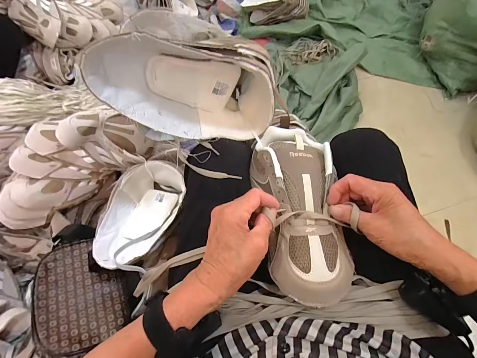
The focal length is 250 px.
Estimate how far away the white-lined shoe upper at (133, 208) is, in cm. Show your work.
Edges: (164, 161), (110, 269)
Real size ~ 26.5 cm
Apparent size = sqrt((164 - 110)**2 + (269 - 161)**2) = 121 px
Depth = focal length * real size / apparent size = 250 * 26.5 / 121 = 54.8 cm
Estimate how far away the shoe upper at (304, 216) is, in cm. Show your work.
Edges: (283, 127), (319, 307)
Real size ~ 24.5 cm
Apparent size = sqrt((319 - 283)**2 + (307 - 127)**2) = 184 px
Depth = focal length * real size / apparent size = 250 * 24.5 / 184 = 33.3 cm
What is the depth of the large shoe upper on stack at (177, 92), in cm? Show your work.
Edges: (81, 76), (276, 90)
Real size ~ 27.2 cm
Apparent size = sqrt((276 - 81)**2 + (90 - 76)**2) = 196 px
Depth = focal length * real size / apparent size = 250 * 27.2 / 196 = 34.7 cm
